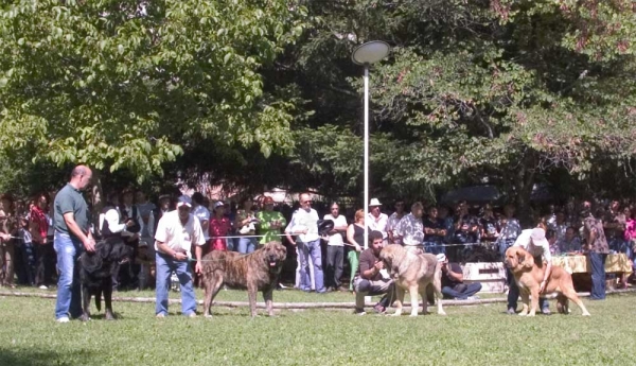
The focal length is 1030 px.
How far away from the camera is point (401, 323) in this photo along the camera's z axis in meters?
13.6

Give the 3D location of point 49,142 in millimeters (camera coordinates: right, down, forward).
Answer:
(-4764, -714, 18219)

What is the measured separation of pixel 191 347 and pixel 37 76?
9.20 m

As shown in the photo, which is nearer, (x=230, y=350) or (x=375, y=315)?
(x=230, y=350)

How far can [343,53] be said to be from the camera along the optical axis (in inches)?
870

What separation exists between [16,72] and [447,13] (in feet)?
29.5

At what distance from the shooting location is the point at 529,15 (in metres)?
21.3

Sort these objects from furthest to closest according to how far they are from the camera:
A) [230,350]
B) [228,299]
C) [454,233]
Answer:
[454,233], [228,299], [230,350]

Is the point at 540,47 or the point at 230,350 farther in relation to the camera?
the point at 540,47

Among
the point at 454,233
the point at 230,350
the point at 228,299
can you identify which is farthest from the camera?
the point at 454,233

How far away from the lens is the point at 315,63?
72.3 feet

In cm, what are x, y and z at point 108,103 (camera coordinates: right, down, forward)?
(-375, -142, 1839)

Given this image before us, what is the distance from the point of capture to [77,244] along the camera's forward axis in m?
12.9

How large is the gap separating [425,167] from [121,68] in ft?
22.8

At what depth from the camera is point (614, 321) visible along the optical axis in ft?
48.5

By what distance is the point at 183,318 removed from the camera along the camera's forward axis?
13.8m

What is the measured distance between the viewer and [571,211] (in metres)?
23.8

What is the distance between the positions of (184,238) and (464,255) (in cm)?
892

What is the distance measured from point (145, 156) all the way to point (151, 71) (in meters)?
1.59

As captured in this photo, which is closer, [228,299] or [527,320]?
[527,320]

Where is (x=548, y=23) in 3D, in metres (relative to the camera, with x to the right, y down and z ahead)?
(4.92, -3.39, 21.94)

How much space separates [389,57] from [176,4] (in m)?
6.06

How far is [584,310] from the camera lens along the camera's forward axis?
15.9m
